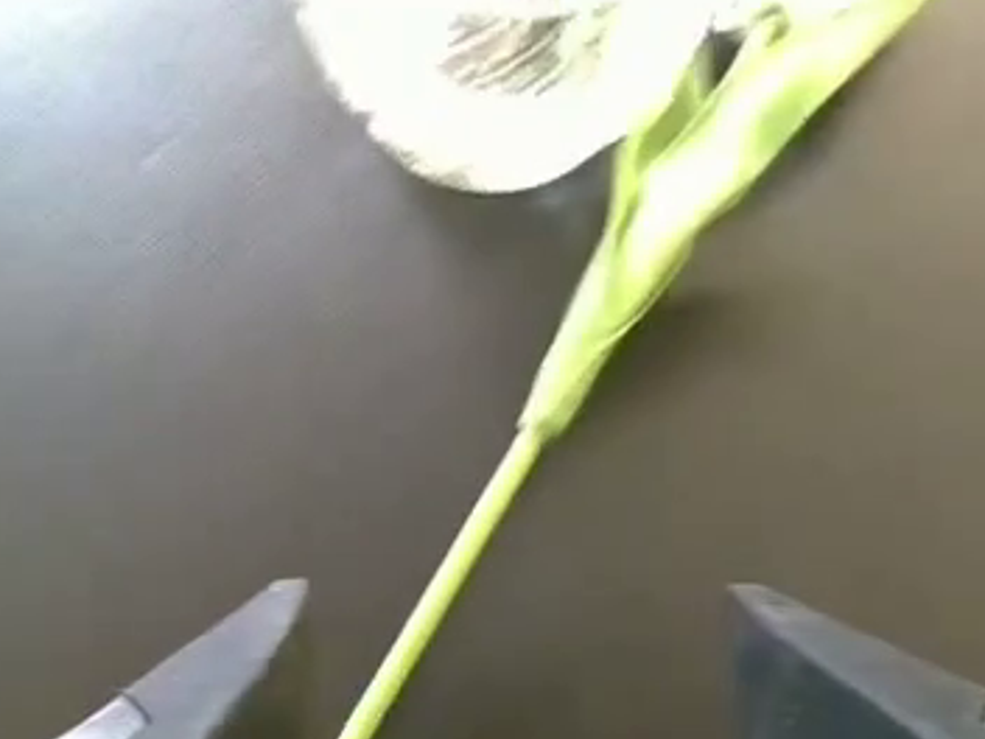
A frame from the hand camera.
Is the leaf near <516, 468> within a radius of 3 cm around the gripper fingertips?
No
